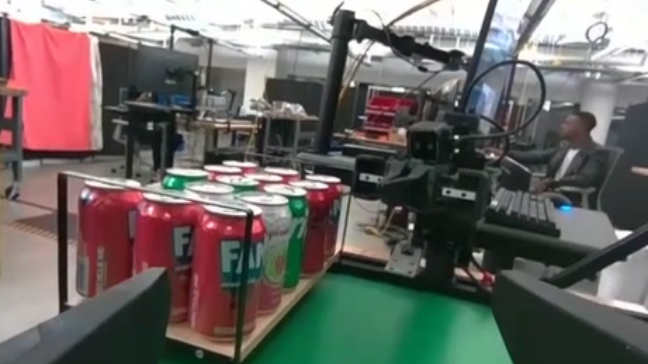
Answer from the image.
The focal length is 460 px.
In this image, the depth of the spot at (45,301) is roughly 85.9 inches.
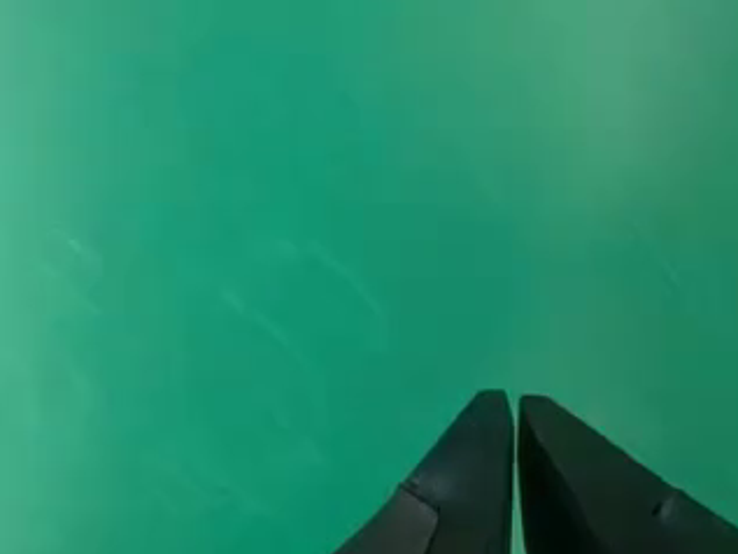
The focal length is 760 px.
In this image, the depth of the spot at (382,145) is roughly 11.6 inches.
